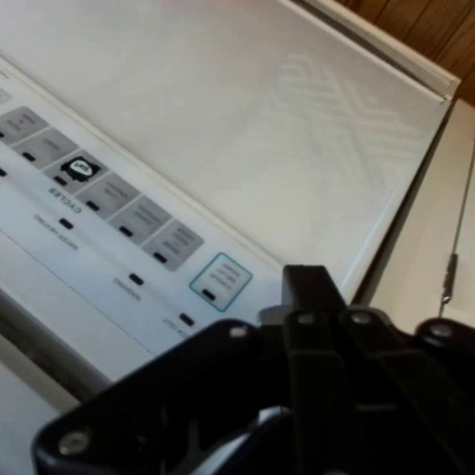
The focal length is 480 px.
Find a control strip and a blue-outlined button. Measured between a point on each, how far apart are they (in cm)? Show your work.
Control strip: at (34, 201), depth ≈ 19.4 cm
Blue-outlined button: at (223, 283), depth ≈ 20.0 cm
Difference in the image plane ≈ 8.3 cm
Depth difference = 20.0 − 19.4 = 0.6 cm
Total distance = √(difference in the image plane² + depth difference²) = √(8.3² + 0.6²) = 8.3 cm
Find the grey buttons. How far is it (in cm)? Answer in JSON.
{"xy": [141, 220], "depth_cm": 20.6}
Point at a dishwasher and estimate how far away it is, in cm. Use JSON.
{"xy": [189, 132], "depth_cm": 28.2}
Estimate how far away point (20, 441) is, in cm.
12.4
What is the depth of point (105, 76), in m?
0.286
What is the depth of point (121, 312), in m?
0.176
